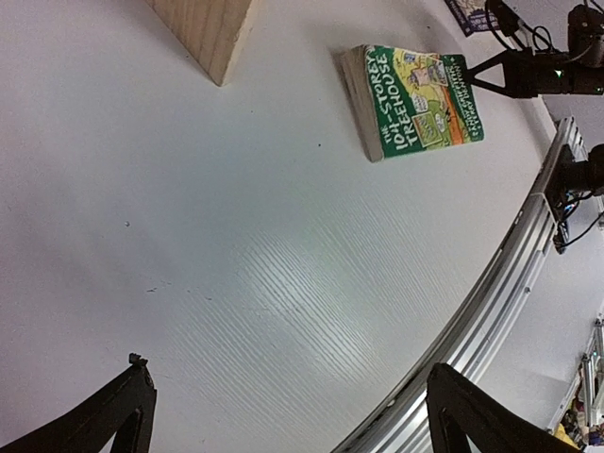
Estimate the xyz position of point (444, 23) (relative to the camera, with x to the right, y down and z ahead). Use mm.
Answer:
(250, -329, 424)

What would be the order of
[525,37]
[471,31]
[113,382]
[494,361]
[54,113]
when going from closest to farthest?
[113,382] → [54,113] → [525,37] → [494,361] → [471,31]

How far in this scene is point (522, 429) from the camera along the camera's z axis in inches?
1.98

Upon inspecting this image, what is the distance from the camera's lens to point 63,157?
23.9 centimetres

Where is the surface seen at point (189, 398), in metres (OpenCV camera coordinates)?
(-0.099, 0.169, 0.264)

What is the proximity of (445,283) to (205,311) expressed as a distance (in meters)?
0.294

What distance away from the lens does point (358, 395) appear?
32.5cm

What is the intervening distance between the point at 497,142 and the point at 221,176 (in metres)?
0.436

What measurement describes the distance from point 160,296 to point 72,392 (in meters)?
0.138

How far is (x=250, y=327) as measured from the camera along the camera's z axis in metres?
0.290

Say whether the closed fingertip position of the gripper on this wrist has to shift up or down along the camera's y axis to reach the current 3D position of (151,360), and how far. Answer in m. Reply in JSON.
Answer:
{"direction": "down", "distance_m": 0.074}

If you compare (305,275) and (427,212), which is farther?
(427,212)

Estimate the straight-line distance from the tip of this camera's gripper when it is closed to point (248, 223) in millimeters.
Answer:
214

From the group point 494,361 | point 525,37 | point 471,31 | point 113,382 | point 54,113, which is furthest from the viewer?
point 471,31

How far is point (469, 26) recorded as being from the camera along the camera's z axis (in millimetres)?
426

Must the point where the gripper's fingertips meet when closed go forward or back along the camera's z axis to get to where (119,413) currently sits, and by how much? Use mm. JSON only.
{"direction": "back", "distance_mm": 24}

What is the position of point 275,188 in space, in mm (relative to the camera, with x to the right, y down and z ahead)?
(-18, -31, 308)

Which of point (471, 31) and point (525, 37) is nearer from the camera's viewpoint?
point (525, 37)

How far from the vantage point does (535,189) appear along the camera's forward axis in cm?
47.6

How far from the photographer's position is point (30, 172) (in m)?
0.227

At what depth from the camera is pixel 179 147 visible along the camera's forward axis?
278 mm

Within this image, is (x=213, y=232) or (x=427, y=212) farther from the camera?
(x=427, y=212)

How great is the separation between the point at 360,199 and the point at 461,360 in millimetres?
268

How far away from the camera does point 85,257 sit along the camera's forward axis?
9.56 inches

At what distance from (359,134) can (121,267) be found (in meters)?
0.278

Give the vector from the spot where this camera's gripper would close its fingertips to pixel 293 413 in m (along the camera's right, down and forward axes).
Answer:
(0.001, 0.150, 0.205)

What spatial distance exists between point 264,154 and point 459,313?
32.6 cm
